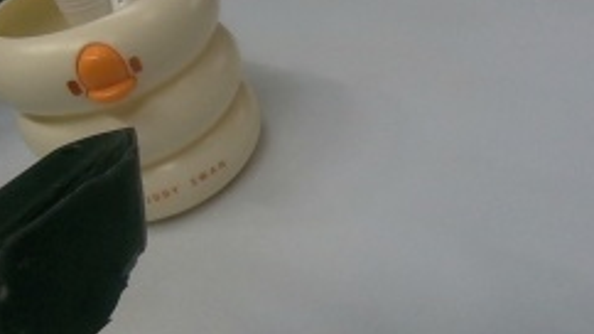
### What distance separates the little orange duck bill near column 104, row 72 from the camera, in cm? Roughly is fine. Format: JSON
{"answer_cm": 19}

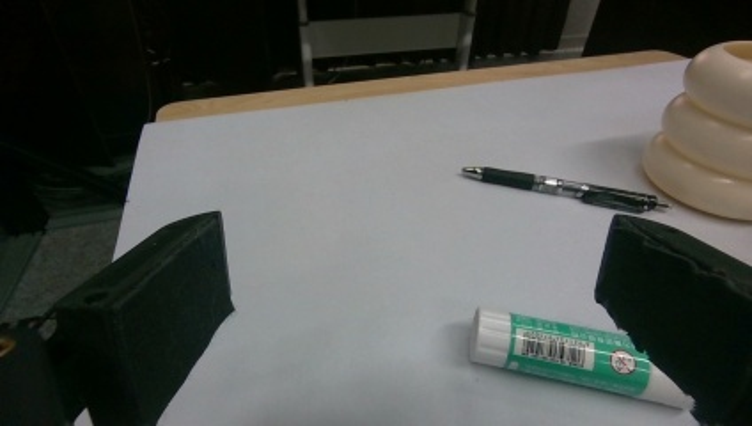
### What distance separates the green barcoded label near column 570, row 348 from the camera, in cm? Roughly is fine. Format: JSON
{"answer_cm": 17}

